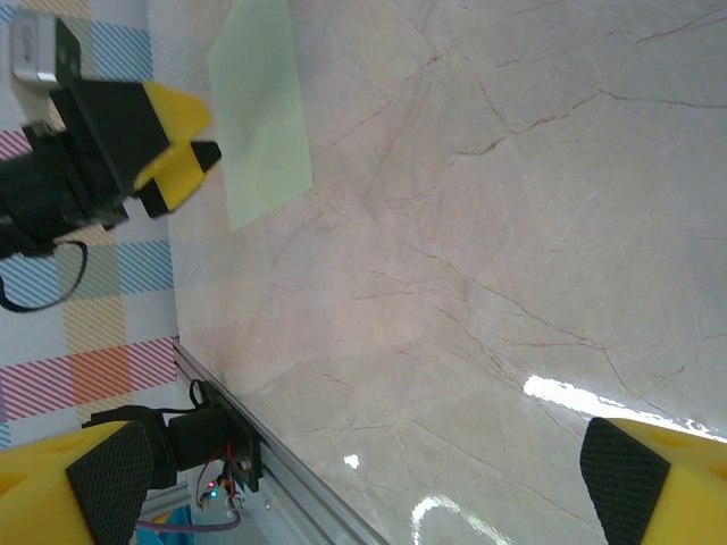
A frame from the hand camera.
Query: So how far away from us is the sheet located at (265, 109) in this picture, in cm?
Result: Around 36.6 cm.
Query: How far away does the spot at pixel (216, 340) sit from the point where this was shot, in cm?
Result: Around 56.5 cm.
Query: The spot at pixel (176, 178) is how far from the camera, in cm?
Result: Around 35.1 cm.
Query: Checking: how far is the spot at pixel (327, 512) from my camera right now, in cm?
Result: Around 35.3 cm.
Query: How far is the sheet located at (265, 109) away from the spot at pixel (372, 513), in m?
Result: Around 0.316 m.
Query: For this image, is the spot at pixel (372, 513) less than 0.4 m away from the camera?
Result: Yes.
